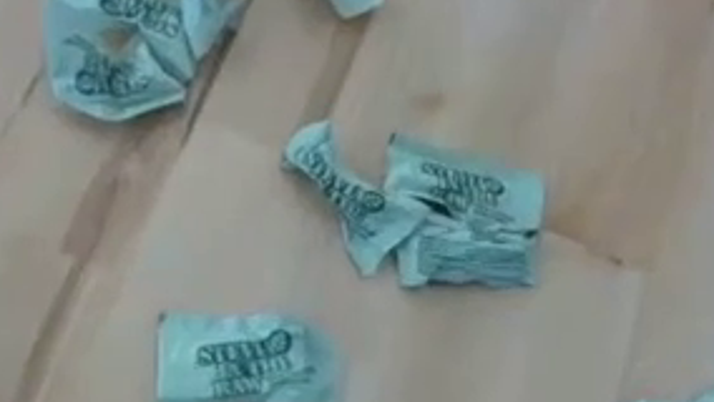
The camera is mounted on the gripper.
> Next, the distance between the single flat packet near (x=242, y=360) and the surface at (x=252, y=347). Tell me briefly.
They're about 0.5 centimetres apart.
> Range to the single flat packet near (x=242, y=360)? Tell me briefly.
Depth: 25.8 centimetres.
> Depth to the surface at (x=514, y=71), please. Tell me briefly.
About 32.9 centimetres.
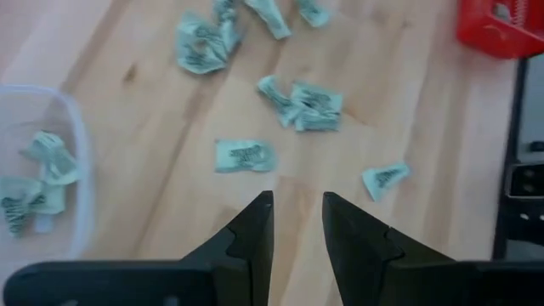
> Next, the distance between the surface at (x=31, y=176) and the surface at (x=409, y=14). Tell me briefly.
They're about 45.5 centimetres apart.
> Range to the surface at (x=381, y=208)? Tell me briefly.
Depth: 30.1 centimetres.
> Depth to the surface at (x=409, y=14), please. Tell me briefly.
About 36.0 centimetres.
